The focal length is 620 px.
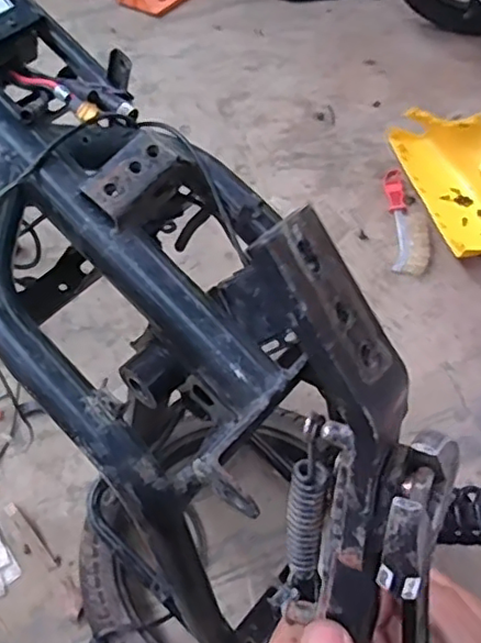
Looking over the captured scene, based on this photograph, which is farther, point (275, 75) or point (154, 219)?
point (275, 75)

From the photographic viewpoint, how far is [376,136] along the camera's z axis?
1231mm

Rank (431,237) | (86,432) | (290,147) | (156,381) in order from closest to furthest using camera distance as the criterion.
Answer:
(86,432) → (156,381) → (431,237) → (290,147)

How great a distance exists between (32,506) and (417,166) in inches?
33.75

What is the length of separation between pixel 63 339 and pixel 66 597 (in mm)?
376

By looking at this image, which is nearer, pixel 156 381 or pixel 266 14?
pixel 156 381

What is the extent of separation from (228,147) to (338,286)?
1.026 metres

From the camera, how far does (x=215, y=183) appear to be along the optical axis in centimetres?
45.4

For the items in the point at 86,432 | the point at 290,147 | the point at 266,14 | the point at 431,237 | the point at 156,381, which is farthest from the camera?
the point at 266,14

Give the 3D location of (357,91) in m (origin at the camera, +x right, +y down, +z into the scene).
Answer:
(0.235, -0.463, 1.273)

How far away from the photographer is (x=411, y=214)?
107.7 cm

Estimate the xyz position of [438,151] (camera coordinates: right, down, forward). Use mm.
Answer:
(356, -307, 1142)

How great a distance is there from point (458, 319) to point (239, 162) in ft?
1.577

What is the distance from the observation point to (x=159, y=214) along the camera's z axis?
18.12 inches

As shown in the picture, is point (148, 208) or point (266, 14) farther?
point (266, 14)

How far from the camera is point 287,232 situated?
18.9 centimetres

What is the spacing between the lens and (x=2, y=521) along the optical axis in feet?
2.505

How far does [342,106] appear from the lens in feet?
4.108

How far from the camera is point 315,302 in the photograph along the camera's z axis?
18.8 centimetres

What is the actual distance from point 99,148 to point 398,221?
74.0cm

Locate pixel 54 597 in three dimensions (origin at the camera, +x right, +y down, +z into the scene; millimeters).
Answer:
(-221, 327, 720)

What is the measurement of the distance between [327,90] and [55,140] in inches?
37.33

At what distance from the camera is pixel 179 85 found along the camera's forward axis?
48.81 inches
